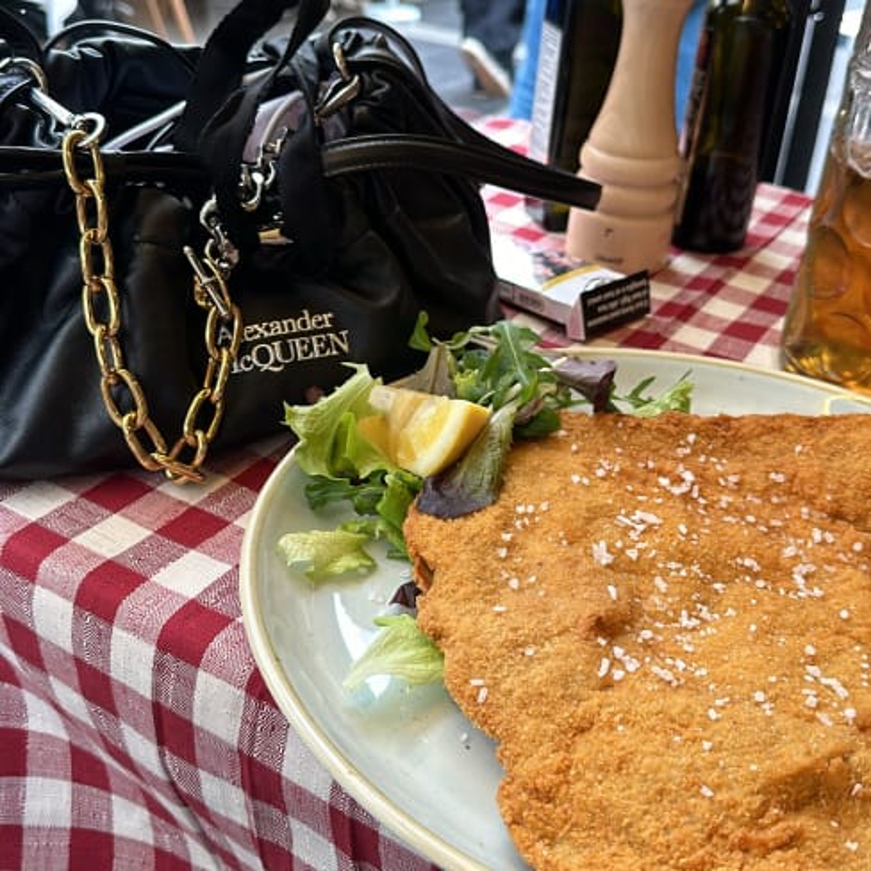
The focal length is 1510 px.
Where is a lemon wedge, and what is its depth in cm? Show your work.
Position in the image: (422, 427)
Endpoints: (357, 422), (477, 434)
Apparent size = √((477 − 357)² + (434 − 422)²) = 121 px
Physical size ≈ 5.1 cm
Depth = focal length × physical size / apparent size = 1510 × 5.1 / 121 = 63.6 cm
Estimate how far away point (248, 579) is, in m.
0.587
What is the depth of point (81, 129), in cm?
64.1
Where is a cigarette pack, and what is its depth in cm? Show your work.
Position in the image: (568, 288)
Endpoints: (495, 265), (647, 313)
Apparent size = √((647 − 495)² + (313 − 265)²) = 159 px
Physical size ≈ 9.0 cm
Depth = focal length × physical size / apparent size = 1510 × 9.0 / 159 = 85.5 cm
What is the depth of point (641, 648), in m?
0.542
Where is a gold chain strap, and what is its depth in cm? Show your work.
Position in the image: (109, 331)
Endpoints: (74, 127), (202, 477)
Apparent size = √((202 − 74)² + (477 − 127)²) = 373 px
Physical size ≈ 16.2 cm
Depth = focal length × physical size / apparent size = 1510 × 16.2 / 373 = 65.6 cm
